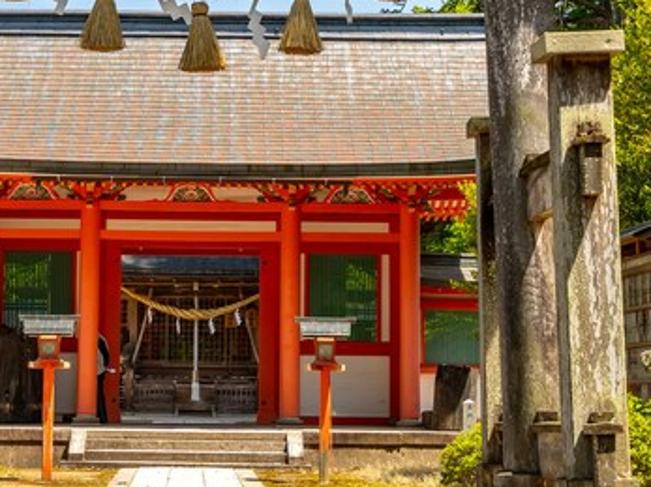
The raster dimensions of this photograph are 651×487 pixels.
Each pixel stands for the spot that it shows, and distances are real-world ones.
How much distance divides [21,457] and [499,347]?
34.0 feet

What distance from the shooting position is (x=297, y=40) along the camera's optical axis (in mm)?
8005

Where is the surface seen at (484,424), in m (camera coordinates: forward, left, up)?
(7.76, -0.79, -0.90)

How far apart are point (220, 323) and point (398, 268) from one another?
22.7 ft

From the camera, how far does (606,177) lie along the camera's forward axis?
240 inches

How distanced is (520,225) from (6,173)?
11732mm

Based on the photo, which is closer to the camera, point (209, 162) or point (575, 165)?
point (575, 165)

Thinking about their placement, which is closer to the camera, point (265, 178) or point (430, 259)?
point (265, 178)

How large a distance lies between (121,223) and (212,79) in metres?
2.98

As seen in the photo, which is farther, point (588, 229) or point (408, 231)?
point (408, 231)

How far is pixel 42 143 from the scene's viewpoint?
18.8 metres

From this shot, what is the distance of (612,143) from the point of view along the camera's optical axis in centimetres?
609

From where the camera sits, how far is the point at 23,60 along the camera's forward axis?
21.3m

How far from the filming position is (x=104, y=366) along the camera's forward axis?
20.2 m

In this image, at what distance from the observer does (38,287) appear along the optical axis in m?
19.6

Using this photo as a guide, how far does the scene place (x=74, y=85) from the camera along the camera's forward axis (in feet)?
68.1

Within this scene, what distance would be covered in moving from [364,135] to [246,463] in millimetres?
5013

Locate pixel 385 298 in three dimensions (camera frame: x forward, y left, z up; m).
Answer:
(19.94, -0.77, -0.71)

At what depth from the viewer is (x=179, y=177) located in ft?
57.8

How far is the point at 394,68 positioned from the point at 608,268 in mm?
15733

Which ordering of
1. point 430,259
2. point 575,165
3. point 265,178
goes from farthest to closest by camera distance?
point 430,259, point 265,178, point 575,165

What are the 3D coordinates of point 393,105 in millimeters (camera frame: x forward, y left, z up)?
(20690, -918, 1894)

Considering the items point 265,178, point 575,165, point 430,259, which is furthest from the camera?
point 430,259
